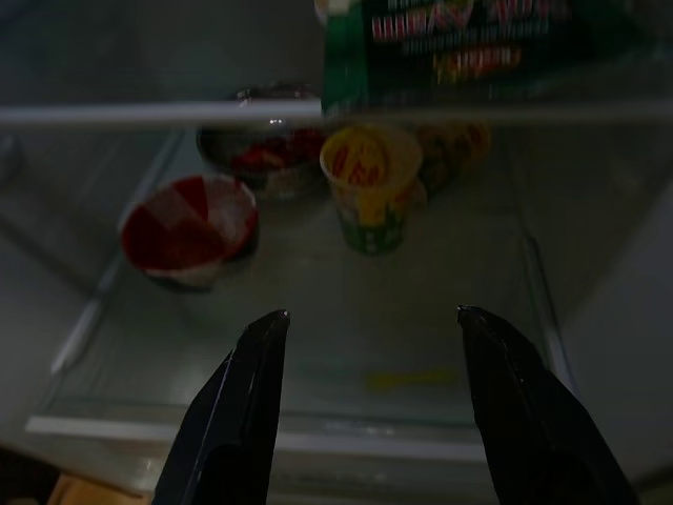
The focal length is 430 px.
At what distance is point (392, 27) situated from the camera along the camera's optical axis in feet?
0.643

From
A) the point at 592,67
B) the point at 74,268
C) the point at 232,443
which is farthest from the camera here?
the point at 74,268

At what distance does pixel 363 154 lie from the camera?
353 millimetres

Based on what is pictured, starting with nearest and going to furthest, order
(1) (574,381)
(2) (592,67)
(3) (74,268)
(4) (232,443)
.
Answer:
(4) (232,443), (2) (592,67), (1) (574,381), (3) (74,268)

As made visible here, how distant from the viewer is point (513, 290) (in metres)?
0.381

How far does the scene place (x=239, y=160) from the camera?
425 millimetres

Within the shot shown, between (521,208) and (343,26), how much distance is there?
9.99 inches

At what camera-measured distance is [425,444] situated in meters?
0.274

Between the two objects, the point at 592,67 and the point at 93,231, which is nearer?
the point at 592,67

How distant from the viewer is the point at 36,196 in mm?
321

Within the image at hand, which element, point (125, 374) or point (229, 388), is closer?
point (229, 388)

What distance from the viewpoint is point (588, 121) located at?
179mm

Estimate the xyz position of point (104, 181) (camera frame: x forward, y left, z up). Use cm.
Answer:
(38.9, 21.5, 5.8)

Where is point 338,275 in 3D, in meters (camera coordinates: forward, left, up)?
(0.400, -0.001, -0.029)

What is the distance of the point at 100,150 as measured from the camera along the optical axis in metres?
0.383

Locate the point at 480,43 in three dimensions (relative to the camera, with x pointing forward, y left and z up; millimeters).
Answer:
(183, -62, 87)

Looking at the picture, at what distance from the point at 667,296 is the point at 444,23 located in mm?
166

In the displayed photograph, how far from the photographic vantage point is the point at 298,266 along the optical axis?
1.312 ft

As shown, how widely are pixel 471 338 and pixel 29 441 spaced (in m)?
0.367

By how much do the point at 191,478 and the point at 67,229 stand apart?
1.165ft

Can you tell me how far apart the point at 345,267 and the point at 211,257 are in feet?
0.399

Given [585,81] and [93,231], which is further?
[93,231]

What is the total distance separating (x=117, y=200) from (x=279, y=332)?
37.3cm
